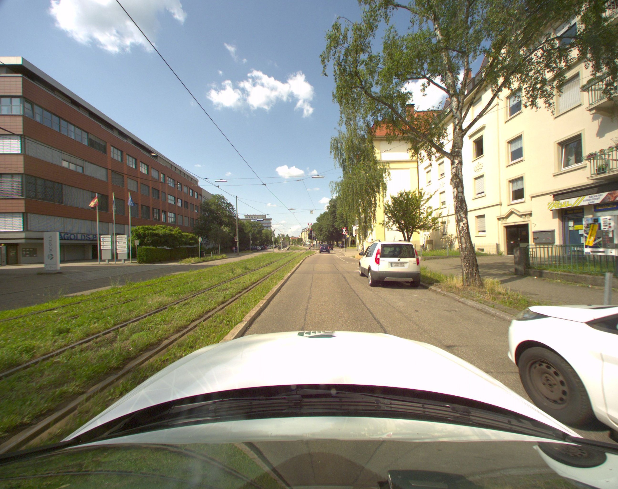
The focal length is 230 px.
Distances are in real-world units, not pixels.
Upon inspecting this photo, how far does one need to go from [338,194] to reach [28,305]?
20337 millimetres

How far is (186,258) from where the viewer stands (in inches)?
1204

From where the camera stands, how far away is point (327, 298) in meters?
6.58

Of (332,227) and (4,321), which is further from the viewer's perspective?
(332,227)

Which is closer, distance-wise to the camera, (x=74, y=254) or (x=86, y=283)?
(x=86, y=283)

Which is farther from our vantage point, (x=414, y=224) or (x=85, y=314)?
(x=414, y=224)

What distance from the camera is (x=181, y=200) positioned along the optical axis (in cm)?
6187

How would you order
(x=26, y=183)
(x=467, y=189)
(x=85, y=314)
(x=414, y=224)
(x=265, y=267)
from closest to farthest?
(x=85, y=314) < (x=265, y=267) < (x=467, y=189) < (x=414, y=224) < (x=26, y=183)

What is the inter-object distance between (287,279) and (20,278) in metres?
17.0

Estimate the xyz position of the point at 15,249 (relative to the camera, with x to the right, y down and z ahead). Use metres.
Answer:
(-32.97, 0.73, 25.56)

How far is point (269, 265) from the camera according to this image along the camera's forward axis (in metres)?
17.3

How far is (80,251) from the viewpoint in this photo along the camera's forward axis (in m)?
33.9

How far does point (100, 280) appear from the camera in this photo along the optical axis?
13166mm

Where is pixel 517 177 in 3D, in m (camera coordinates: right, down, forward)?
(13.99, -4.42, 15.86)

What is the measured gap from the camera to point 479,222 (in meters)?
19.9

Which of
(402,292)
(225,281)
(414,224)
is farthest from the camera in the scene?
(414,224)

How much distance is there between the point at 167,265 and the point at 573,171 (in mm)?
29976

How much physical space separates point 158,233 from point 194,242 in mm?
6328

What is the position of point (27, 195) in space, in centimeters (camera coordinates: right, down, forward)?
(-3186, -521, 2574)

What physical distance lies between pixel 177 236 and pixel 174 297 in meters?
22.6

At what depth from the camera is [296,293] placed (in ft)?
23.4

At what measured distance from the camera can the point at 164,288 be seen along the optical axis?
8814 mm

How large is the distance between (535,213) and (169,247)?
33.7m
